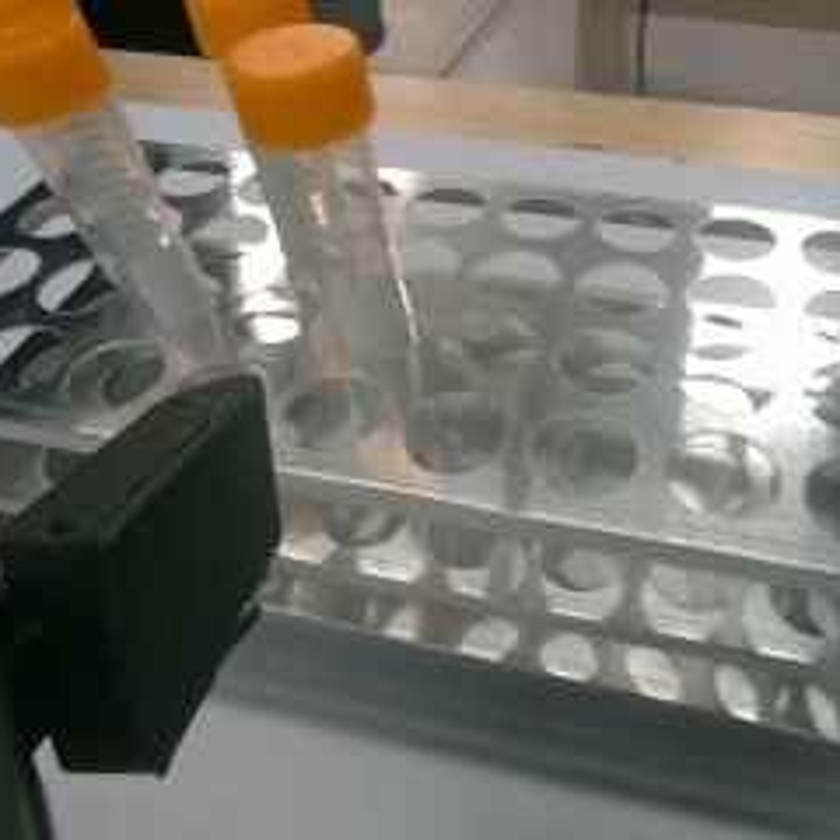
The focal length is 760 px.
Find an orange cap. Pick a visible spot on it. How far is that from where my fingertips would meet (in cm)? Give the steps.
Where the fingertips would meet: pixel (591, 464), depth ~ 11.2 cm
Orange cap: pixel (299, 64), depth ~ 10.9 cm
Ahead = object depth - fingertip depth = 10.9 - 11.2 = -0.3 cm
Right of the fingertips ~ -4.2 cm
Down from the fingertips ~ -5.8 cm
Straight-line distance = sqrt(ahead**2 + right**2 + down**2) = sqrt((-0.3)**2 + (-4.2)**2 + (-5.8)**2) = 7.2 cm
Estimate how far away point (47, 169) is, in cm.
13.4
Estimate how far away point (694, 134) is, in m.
0.41
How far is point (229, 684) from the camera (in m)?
0.18
